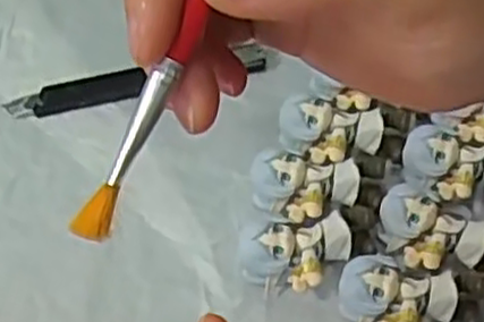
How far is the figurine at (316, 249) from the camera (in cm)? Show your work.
Edges: (239, 254), (378, 246)
Real size ≈ 6.3 cm
Apparent size = sqrt((378 - 239)^2 + (254 - 246)^2) = 139 px
Focal length ≈ 820 px
Depth = focal length * real size / apparent size = 820 * 6.3 / 139 = 37.2 cm
